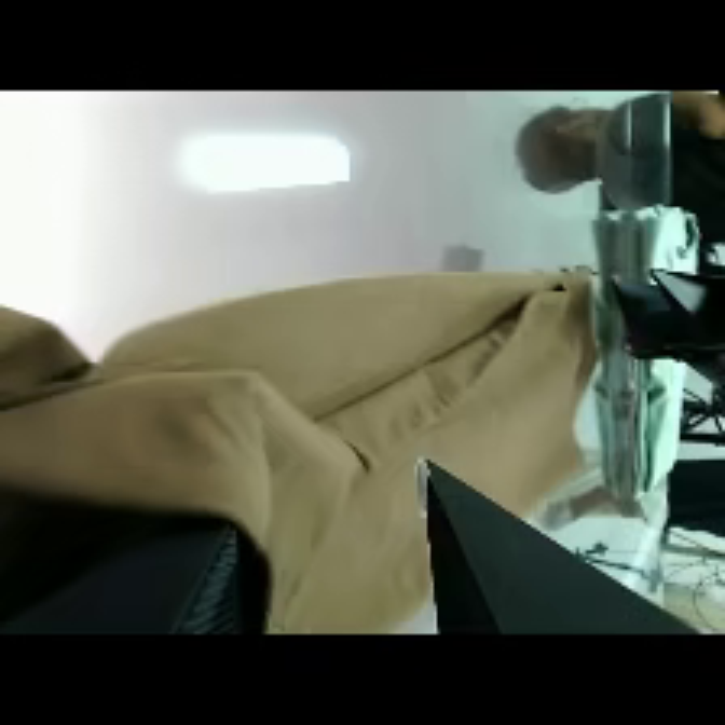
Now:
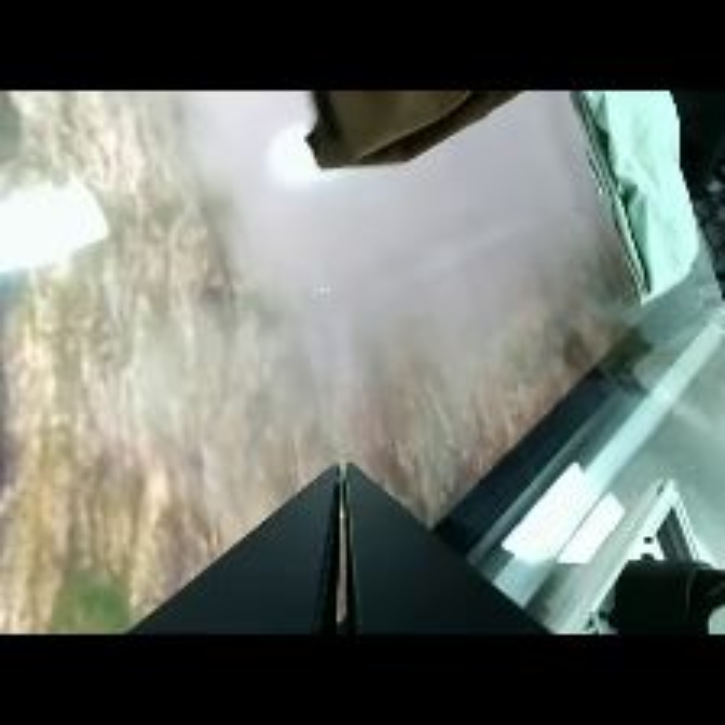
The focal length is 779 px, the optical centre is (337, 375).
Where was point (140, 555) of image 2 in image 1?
out of view
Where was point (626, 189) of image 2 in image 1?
[654, 391]
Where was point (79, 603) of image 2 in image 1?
out of view
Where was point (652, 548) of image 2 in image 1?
out of view
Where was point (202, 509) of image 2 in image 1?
out of view
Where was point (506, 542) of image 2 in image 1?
out of view
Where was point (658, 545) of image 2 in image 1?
out of view
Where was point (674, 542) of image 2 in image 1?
out of view
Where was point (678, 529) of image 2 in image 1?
out of view
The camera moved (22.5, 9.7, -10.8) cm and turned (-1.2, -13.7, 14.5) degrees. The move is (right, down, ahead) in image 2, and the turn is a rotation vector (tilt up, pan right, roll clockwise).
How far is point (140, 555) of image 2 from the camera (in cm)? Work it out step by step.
Same point in image 1: out of view, so can't triangulate
Depth by eye ~ 45.0 cm
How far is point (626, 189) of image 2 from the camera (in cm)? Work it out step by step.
Same point in image 1: (654, 391)
Lens distortion: small
Corrected for the turn = (654, 391) rotated by (1.2, 13.7, -14.5) degrees = (888, 259)
Shift in x = 888 - 626 = 262 px
Pixels from centre = 888 - 337 = 551 px
Depth = (focal length * move right - pixels from centre * move ahead) / shift = (779 * 22.5 - 551 * (-10.8)) / 262 = (17527.5 - (-5950.8)) / 262 = 23478.3 / 262 = 89.6 cm
